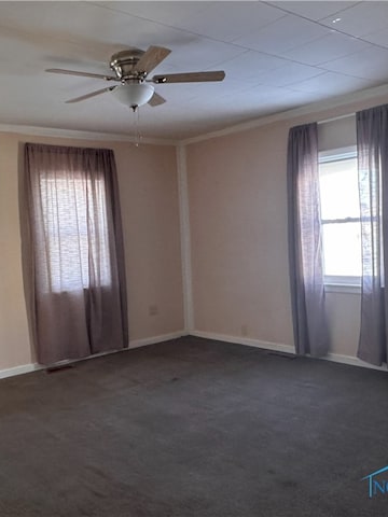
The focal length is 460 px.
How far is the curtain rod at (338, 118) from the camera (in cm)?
434.6
